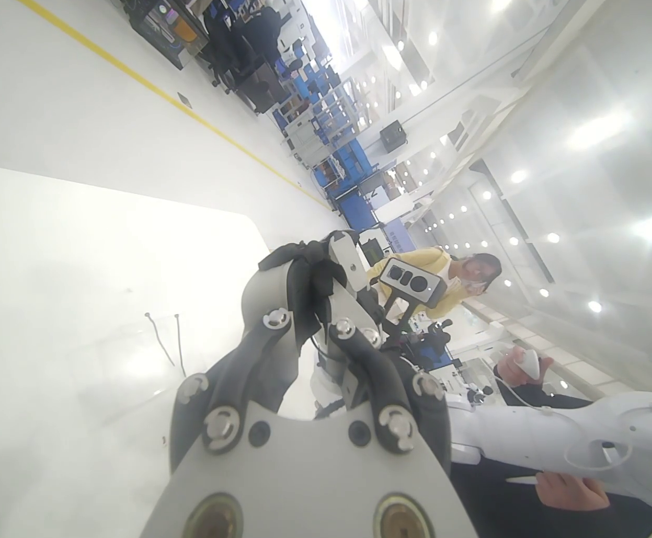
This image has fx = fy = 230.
Which is closer to where the photo was taken from, point column 270, row 197 or point column 396, row 160? Tell me briefly.
=> Going with point column 270, row 197.
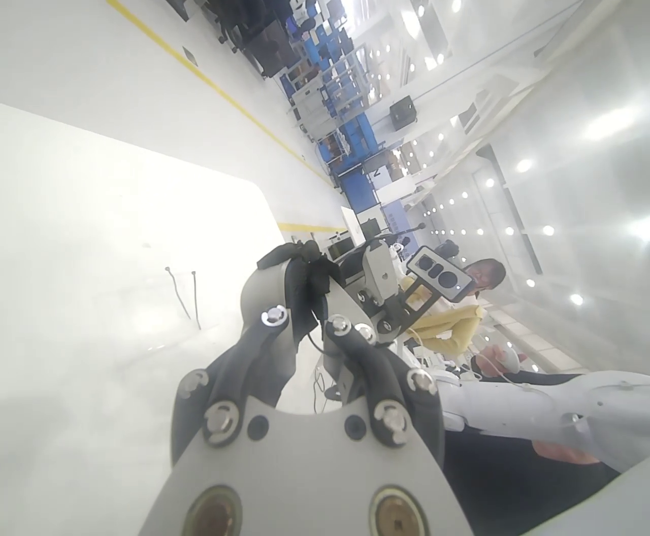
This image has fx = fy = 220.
Which is closer to where the photo was taken from, point column 274, row 53 or point column 517, row 274? Tell me briefly.
=> Going with point column 274, row 53.
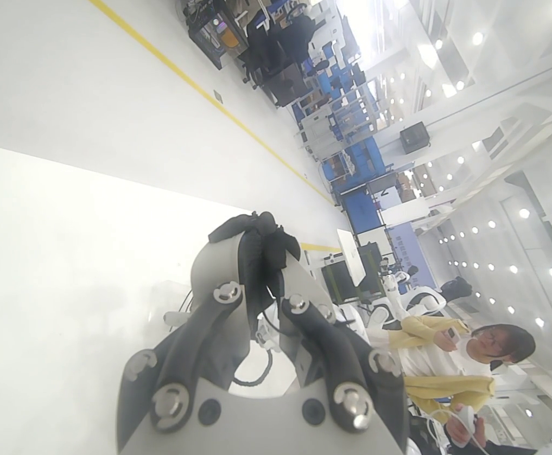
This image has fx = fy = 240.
Which is closer to where the photo was taken from, point column 419, row 364 or point column 83, row 228? Tell me briefly.
=> Going with point column 83, row 228.
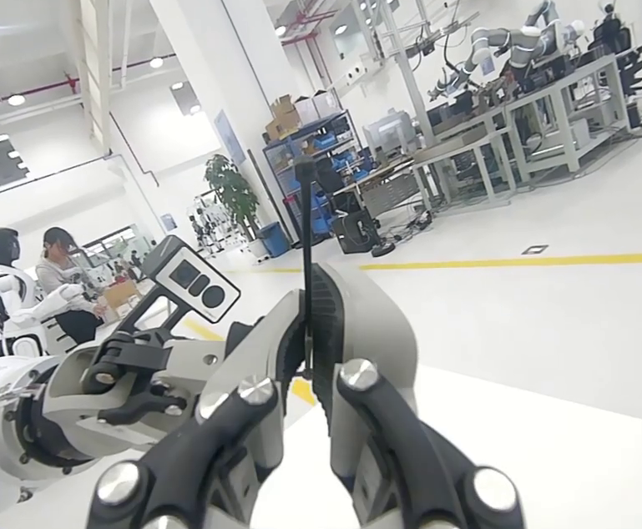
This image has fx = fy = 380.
Which is closer to where the photo was taken from, point column 464, row 244 or point column 366, row 267? Tell me briefly.
=> Going with point column 464, row 244.
